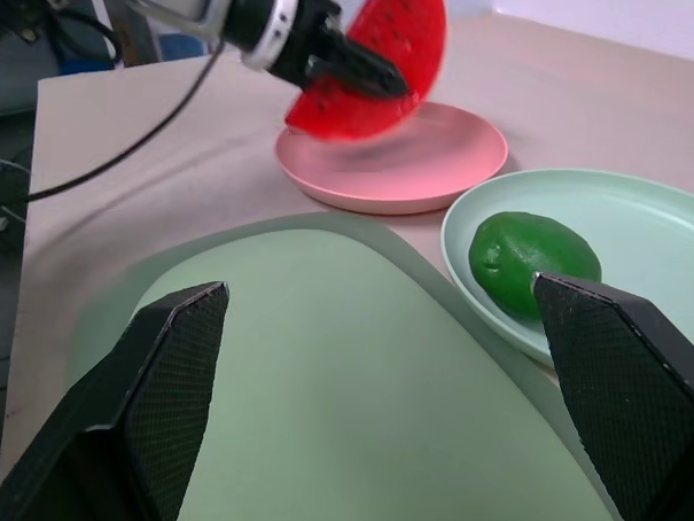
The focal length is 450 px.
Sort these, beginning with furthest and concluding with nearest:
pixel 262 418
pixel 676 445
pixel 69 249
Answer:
pixel 69 249 > pixel 262 418 > pixel 676 445

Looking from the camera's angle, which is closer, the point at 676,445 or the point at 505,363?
the point at 676,445

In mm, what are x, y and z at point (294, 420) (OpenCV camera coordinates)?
(-24, 72, 204)

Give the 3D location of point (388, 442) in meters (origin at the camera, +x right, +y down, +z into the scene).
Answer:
(0.018, 0.078, 0.194)

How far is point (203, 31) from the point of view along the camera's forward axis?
0.276m

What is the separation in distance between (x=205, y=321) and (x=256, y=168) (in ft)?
1.042

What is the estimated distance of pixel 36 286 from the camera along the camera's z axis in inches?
11.21

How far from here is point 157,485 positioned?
6.4 centimetres

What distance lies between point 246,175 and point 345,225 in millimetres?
116

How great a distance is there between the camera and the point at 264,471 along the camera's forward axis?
0.186m

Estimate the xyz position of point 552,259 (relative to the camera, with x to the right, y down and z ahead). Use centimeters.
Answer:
(9.8, 0.0, 21.8)

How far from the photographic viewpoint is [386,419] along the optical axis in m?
0.203

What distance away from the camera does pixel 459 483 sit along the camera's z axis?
0.179m

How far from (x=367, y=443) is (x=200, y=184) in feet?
0.868

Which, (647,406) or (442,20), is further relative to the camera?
(442,20)

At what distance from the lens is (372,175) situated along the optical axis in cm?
37.4

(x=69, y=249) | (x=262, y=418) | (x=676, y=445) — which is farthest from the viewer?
(x=69, y=249)

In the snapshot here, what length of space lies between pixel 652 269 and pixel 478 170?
0.142 m

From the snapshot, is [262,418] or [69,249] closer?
[262,418]

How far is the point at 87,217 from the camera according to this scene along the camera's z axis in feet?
1.129

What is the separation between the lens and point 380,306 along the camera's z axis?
10.05 inches

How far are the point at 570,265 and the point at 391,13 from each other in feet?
0.704

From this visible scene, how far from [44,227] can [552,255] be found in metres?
0.349
